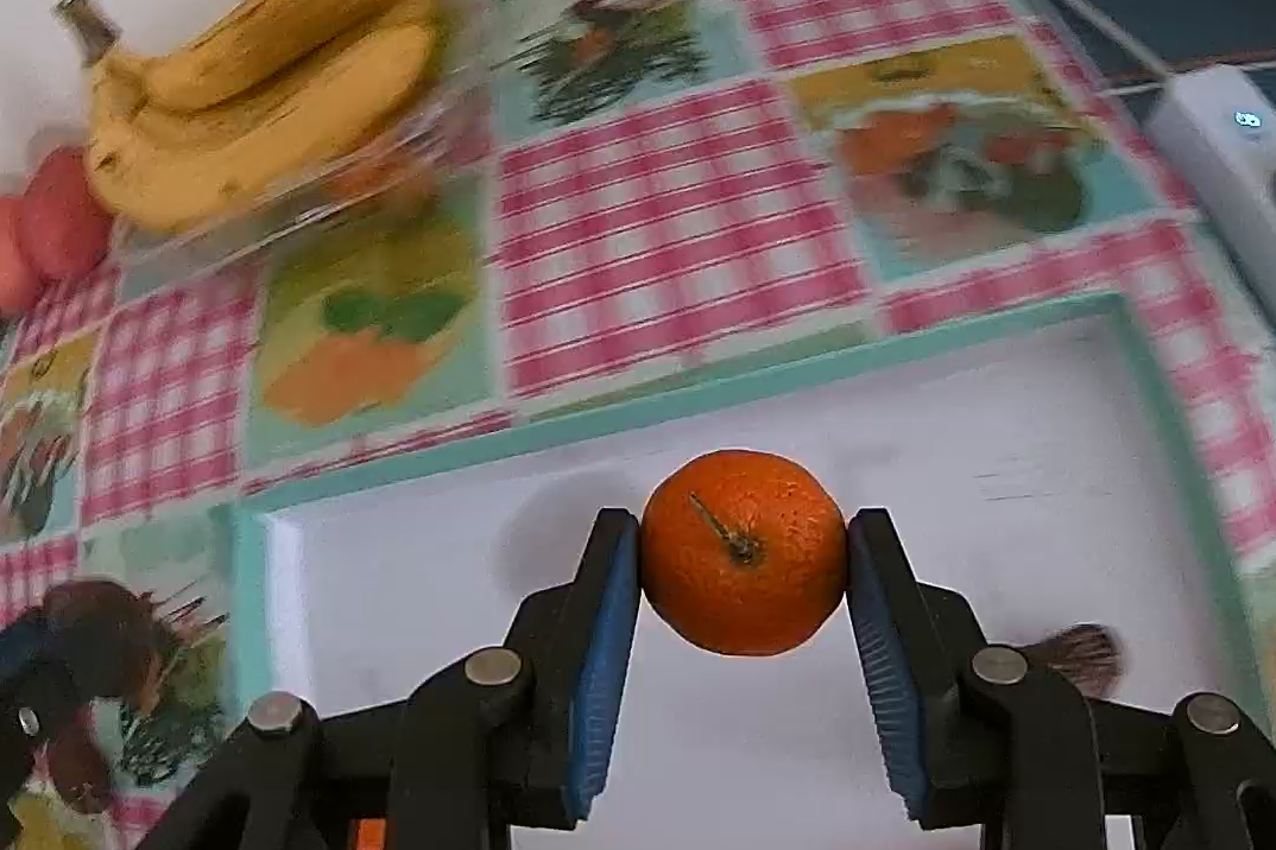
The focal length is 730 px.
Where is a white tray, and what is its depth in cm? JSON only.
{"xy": [1019, 462], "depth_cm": 20.6}
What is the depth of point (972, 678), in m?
0.07
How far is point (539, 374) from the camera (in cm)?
23.5
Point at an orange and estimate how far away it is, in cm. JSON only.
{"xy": [741, 537], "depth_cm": 11.1}
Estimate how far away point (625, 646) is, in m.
0.10
